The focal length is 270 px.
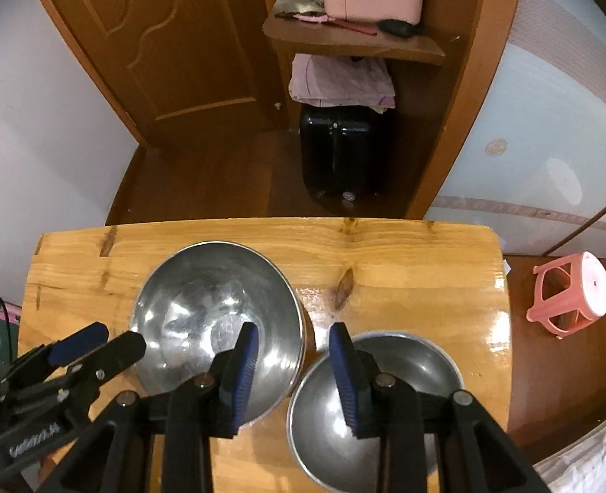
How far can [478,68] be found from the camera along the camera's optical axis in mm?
243

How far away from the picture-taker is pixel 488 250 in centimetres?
21.5

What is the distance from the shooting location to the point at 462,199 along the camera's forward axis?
0.577 m

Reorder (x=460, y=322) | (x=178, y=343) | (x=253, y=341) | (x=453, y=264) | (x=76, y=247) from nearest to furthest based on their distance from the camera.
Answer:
(x=253, y=341)
(x=178, y=343)
(x=460, y=322)
(x=453, y=264)
(x=76, y=247)

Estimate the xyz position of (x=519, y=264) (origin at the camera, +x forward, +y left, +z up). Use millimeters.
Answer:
(851, -926, -59)

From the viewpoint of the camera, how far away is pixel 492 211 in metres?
0.606

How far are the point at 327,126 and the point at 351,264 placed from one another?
1.851ft

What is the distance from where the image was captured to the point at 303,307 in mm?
212

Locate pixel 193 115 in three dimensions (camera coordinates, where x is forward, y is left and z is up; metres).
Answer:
(1.092, 0.522, 0.642)

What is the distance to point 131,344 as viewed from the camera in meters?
0.124

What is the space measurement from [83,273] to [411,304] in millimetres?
370

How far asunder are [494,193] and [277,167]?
854 mm

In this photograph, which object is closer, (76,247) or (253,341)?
(253,341)

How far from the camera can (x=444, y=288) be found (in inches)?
8.12

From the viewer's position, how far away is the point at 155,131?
1.158 metres

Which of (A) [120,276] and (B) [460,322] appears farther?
(A) [120,276]

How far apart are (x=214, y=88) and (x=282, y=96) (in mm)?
303

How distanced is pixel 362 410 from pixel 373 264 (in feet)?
0.536

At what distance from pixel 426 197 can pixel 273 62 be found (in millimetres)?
793

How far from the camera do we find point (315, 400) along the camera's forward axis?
0.463ft

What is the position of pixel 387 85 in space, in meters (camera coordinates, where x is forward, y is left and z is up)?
(0.591, -0.229, 0.432)

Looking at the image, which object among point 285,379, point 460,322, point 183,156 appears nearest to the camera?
point 285,379

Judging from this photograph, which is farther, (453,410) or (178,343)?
(178,343)
